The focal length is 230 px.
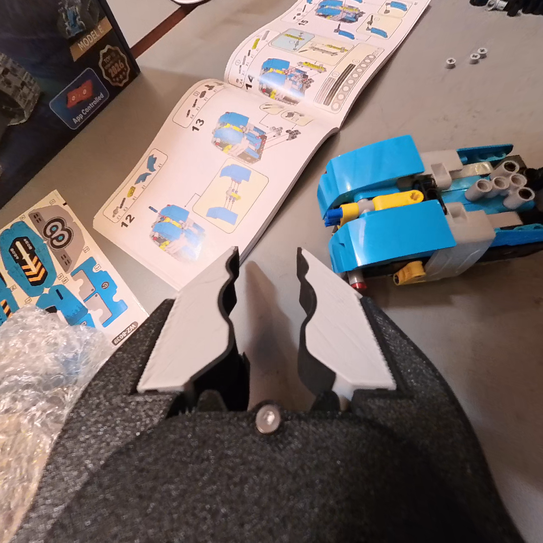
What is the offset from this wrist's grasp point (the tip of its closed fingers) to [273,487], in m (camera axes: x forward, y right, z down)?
(-0.111, 0.000, 0.054)

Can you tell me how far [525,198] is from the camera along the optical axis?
112mm

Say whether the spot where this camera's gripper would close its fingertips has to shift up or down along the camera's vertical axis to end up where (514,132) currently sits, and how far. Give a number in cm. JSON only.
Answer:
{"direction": "up", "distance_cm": 9.3}

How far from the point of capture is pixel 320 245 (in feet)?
0.54

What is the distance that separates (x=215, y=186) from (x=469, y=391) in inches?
8.30

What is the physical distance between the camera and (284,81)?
0.20 metres

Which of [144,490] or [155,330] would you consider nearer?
[144,490]

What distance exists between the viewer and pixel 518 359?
13.0 cm

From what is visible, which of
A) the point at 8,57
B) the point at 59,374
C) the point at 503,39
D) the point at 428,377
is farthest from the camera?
the point at 503,39

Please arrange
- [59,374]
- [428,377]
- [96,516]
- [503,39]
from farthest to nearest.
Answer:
1. [503,39]
2. [59,374]
3. [428,377]
4. [96,516]

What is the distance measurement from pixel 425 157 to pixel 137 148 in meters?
0.23

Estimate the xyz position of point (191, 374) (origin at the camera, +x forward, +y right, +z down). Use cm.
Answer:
(6.4, -2.3, 2.9)

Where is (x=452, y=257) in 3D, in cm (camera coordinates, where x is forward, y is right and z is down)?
(11.4, 9.1, -0.7)

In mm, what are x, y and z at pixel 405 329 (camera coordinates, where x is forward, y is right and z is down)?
(141, 83, 36)

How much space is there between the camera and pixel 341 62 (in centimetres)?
20.0

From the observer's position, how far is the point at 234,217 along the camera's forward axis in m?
0.17

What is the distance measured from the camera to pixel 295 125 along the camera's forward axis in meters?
0.18

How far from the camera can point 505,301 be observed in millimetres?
140

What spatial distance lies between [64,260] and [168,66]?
0.23 m

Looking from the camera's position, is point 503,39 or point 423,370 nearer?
point 423,370

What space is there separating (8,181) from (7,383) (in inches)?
7.37

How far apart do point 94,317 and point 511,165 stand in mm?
268

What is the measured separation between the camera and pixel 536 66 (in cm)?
19.3

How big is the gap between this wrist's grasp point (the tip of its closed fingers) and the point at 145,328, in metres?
0.09

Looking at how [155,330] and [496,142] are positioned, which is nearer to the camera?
[155,330]

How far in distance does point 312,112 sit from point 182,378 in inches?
8.66

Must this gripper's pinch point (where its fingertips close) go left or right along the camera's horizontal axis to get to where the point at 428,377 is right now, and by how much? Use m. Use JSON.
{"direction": "right", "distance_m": 0.044}
